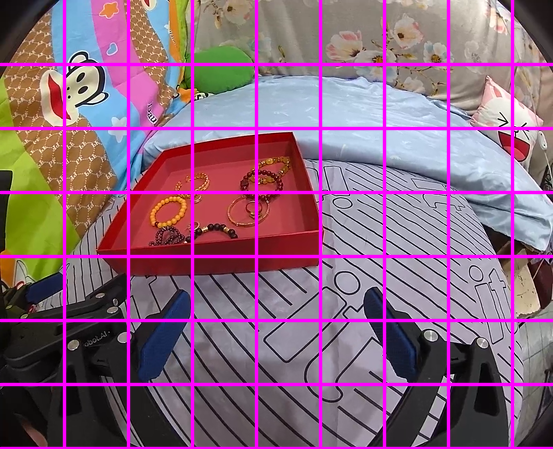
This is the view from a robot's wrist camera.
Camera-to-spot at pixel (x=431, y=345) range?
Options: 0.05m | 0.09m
0.05m
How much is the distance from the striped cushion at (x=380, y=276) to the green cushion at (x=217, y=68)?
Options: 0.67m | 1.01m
1.01m
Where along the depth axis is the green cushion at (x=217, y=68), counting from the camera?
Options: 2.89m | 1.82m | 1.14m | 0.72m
0.72m
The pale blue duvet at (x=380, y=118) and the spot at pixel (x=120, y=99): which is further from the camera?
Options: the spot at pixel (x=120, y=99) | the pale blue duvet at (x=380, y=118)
the pale blue duvet at (x=380, y=118)
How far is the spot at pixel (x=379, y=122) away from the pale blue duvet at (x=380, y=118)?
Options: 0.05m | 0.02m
0.05m
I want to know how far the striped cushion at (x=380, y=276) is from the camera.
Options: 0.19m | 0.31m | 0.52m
0.19m
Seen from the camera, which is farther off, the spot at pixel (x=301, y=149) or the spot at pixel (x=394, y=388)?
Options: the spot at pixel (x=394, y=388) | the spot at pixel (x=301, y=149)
the spot at pixel (x=301, y=149)
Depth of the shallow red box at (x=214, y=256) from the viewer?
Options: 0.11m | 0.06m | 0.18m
0.18m
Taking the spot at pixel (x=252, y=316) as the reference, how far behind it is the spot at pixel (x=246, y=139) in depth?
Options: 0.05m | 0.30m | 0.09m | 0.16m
0.16m
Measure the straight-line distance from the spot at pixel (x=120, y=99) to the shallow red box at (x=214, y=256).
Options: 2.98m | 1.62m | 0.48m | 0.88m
0.48m
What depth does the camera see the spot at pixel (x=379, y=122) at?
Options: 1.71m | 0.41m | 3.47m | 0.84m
0.41m
